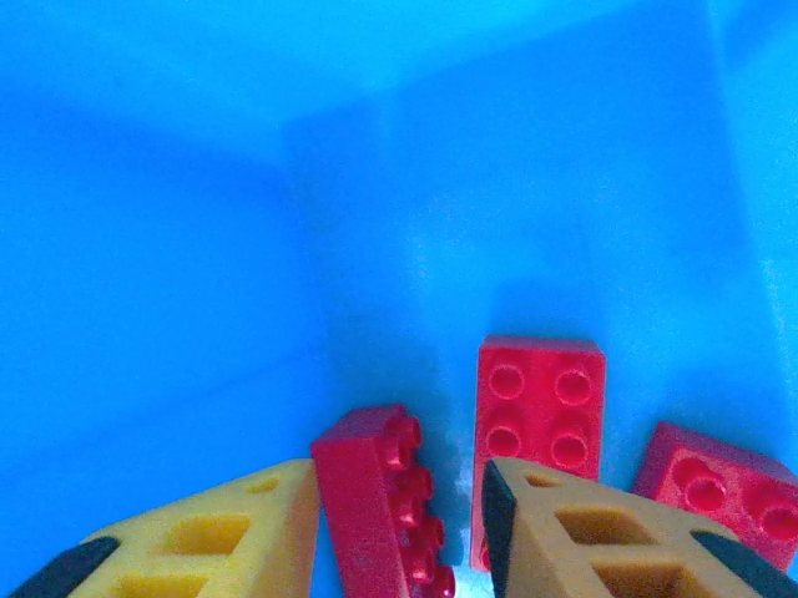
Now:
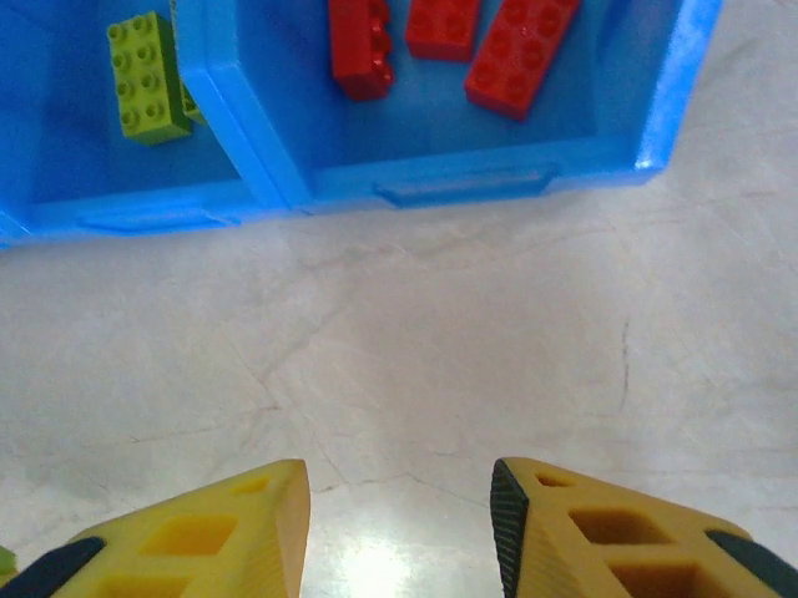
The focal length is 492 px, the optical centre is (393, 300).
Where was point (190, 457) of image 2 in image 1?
out of view
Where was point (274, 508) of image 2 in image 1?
on the gripper
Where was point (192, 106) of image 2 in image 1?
out of view
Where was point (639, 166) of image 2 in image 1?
out of view
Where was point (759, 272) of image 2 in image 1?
out of view
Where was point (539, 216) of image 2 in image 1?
out of view
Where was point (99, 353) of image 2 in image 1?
out of view
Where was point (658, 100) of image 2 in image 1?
out of view
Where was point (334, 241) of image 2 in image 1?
out of view
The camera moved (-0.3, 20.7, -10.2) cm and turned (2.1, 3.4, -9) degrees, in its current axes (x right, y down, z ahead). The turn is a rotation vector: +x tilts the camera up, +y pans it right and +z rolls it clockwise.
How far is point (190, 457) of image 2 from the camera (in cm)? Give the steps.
In image 1: out of view, so can't triangulate
Depth ~ 29.1 cm
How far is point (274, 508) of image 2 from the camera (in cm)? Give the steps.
In image 1: it moves with the camera, so can't triangulate
Depth ~ 7.1 cm
